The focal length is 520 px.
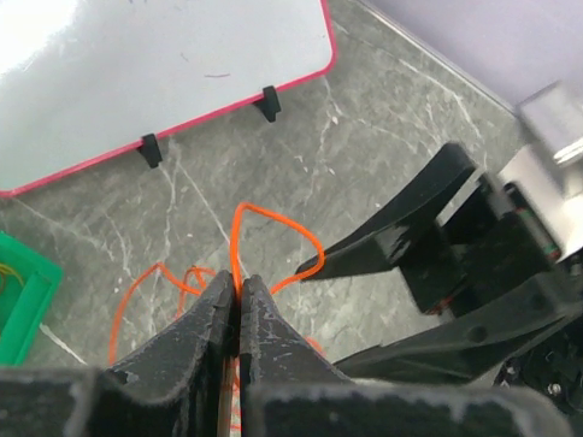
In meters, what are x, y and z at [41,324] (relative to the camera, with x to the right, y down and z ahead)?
(-0.232, 0.098, 0.468)

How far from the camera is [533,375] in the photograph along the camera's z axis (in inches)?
22.42

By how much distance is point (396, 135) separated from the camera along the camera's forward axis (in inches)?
26.43

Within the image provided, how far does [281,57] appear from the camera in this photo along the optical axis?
598 mm

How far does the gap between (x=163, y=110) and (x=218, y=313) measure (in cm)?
47.6

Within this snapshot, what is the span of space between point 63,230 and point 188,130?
0.591 ft

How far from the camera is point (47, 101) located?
1.614 feet

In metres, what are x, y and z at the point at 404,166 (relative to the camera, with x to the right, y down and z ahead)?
(0.138, -0.064, 0.653)

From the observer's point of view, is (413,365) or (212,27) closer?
(413,365)

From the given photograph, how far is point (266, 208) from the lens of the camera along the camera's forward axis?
0.578 m

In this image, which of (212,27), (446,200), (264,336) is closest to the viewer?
(264,336)

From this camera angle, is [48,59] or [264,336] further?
[48,59]

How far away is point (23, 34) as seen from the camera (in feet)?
1.537

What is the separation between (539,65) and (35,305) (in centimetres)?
69.5

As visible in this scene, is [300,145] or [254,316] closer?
[254,316]

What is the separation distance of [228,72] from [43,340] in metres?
0.333

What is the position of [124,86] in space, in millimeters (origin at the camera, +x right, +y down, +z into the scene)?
(-171, -136, 523)

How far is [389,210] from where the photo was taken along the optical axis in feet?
1.025

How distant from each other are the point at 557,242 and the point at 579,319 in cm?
36.0

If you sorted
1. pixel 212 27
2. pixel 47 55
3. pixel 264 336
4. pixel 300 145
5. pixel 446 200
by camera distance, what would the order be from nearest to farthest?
pixel 264 336 < pixel 446 200 < pixel 47 55 < pixel 212 27 < pixel 300 145

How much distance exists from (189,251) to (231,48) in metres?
0.226

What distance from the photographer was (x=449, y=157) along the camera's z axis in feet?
0.976

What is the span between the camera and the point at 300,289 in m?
0.550
